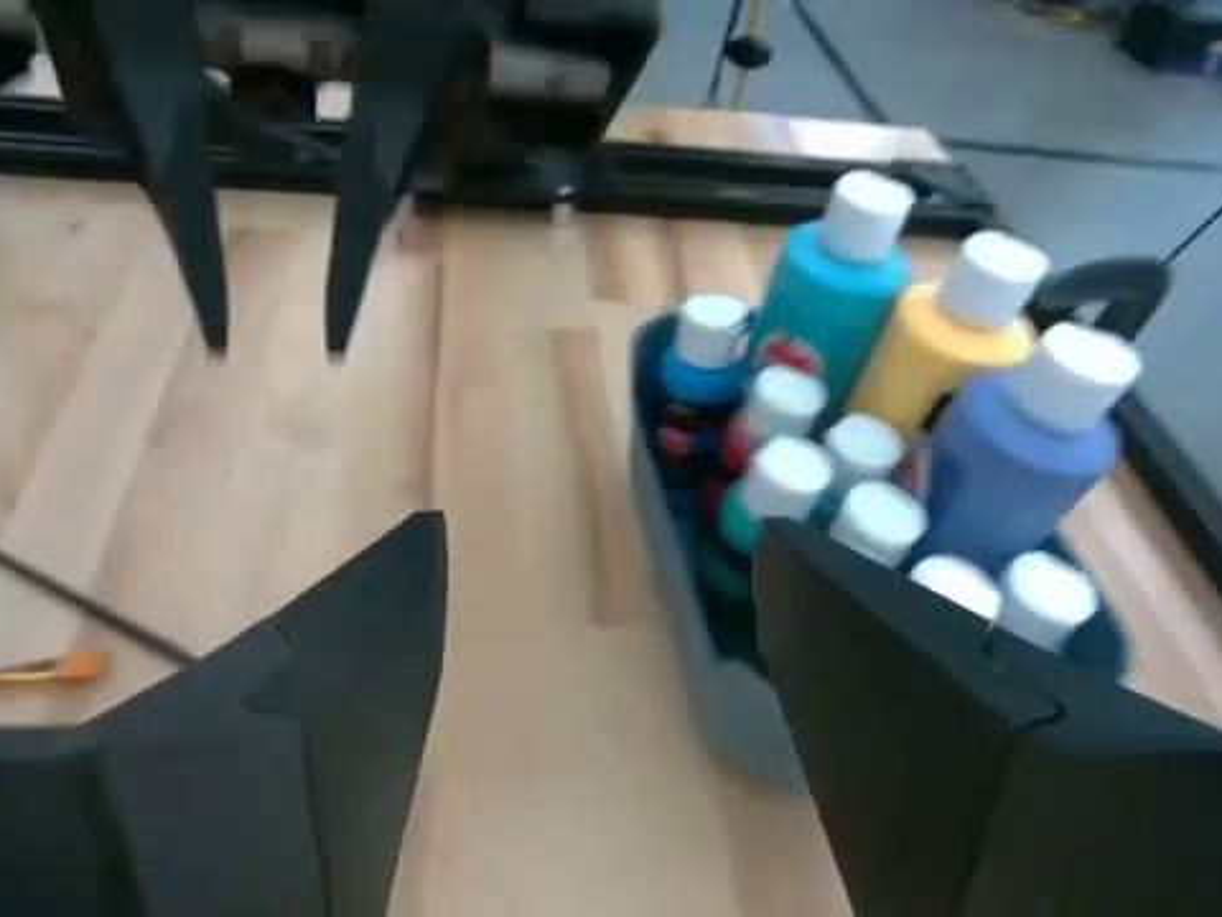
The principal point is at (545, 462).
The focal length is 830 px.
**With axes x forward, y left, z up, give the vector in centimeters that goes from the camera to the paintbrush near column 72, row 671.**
(31.2, 17.8, -8.0)

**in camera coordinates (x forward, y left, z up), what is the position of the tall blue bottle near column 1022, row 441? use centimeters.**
(25.4, -15.0, 0.6)

